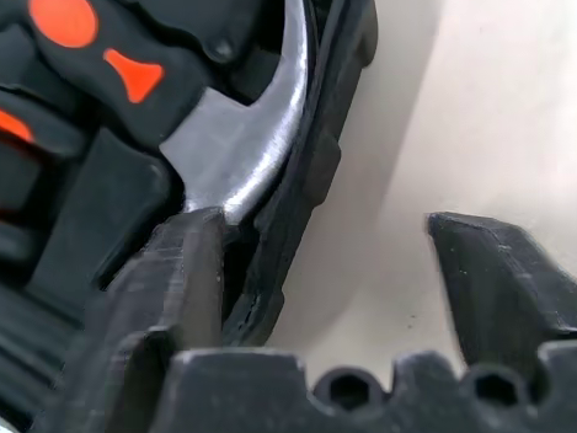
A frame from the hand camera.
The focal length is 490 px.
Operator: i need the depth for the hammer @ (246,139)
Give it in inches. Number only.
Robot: 5
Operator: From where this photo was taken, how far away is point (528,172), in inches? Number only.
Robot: 5
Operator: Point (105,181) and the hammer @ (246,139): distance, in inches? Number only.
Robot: 2
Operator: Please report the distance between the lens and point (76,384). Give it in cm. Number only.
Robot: 7
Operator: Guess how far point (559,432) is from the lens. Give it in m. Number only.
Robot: 0.05
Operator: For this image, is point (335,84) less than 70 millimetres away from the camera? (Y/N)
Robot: N
